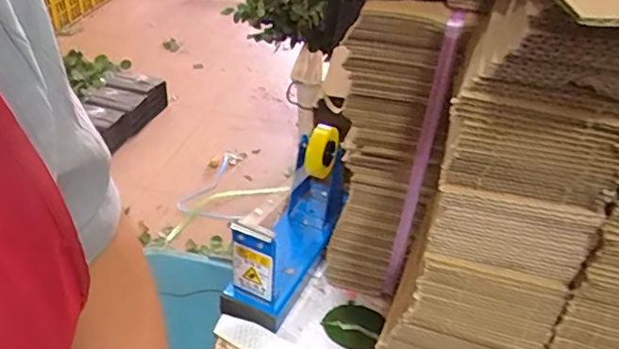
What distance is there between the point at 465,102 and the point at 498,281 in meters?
0.114

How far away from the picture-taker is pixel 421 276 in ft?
1.092

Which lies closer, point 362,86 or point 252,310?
point 362,86

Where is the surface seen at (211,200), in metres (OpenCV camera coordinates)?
(-0.398, 0.106, 2.228)

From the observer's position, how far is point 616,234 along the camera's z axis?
0.927 feet

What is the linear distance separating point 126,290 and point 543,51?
0.240 metres

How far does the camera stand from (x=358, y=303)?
0.569m

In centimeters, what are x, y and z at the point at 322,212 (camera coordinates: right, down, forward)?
(1.4, 4.3, 62.7)

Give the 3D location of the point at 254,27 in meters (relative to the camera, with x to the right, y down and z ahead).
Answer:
(-0.259, -0.684, 2.590)

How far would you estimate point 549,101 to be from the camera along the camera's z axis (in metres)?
0.257

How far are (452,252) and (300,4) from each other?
2.166 m

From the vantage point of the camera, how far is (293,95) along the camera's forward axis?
2541 mm

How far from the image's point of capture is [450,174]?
0.957 ft

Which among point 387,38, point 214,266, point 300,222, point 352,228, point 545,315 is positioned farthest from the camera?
point 214,266

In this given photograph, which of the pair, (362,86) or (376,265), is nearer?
(362,86)

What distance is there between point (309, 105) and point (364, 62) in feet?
6.351

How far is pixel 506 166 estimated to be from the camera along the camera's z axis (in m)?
0.277

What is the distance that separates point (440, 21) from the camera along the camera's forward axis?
1.265 feet

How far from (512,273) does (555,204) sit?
0.174 ft

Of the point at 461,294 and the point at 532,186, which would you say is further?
the point at 461,294

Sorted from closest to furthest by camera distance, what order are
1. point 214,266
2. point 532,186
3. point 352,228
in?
point 532,186
point 352,228
point 214,266

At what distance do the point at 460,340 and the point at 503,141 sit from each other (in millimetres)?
145

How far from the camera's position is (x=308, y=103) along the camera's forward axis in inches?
93.31
